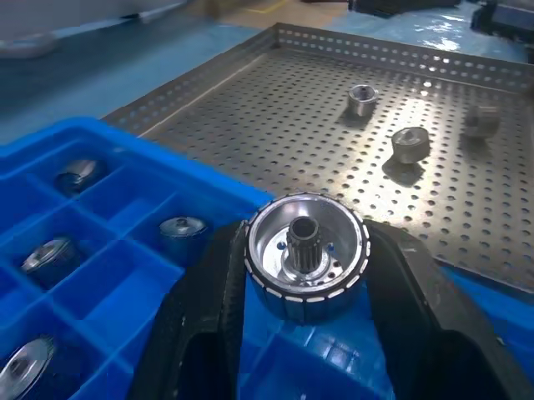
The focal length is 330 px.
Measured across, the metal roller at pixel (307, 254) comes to 34 mm.
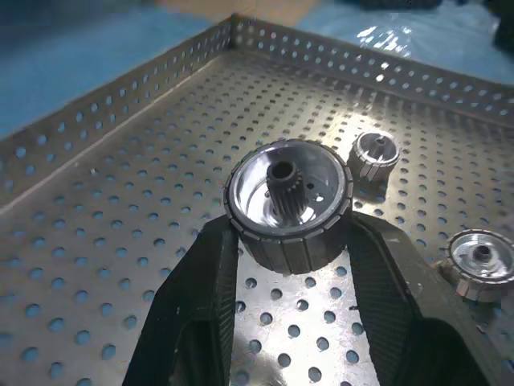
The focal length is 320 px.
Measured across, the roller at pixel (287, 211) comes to 37 mm.
